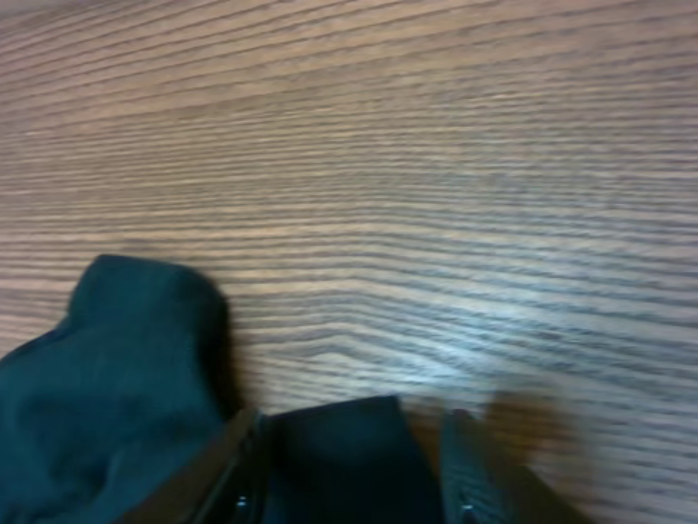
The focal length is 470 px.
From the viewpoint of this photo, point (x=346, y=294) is 0.151 metres away.
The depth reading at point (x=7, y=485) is 0.150 metres.
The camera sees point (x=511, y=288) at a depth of 0.135 metres.
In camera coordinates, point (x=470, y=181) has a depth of 0.149 metres.
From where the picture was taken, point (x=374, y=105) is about 0.171 metres away.
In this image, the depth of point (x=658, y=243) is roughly 0.126 metres.
